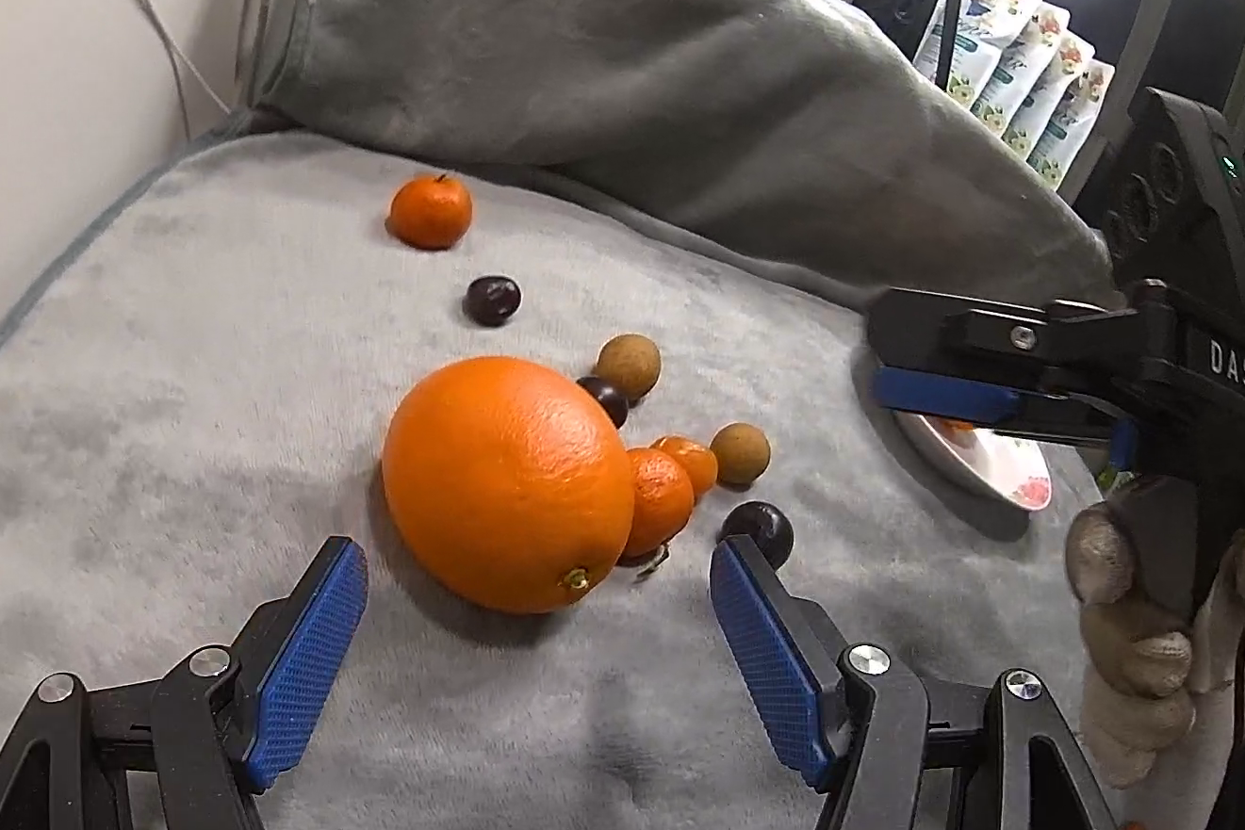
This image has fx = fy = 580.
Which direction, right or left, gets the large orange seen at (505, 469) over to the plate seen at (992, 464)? Right
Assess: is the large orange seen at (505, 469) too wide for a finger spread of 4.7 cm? Yes
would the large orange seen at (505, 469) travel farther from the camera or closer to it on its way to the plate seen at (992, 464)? Farther
